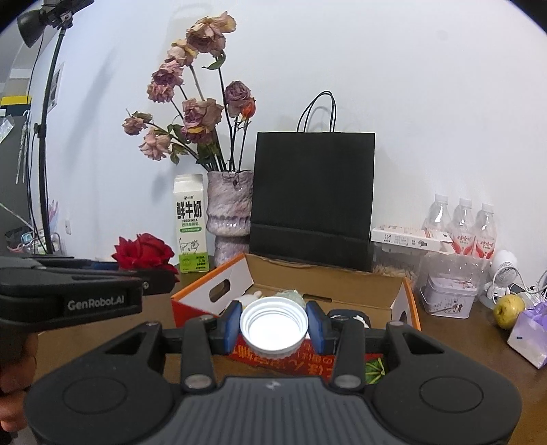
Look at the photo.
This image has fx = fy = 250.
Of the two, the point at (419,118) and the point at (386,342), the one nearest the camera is the point at (386,342).
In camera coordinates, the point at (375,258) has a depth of 47.5 centimeters.
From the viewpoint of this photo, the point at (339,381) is 5.7 centimeters away.
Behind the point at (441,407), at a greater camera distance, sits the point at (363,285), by 41.4 centimeters.
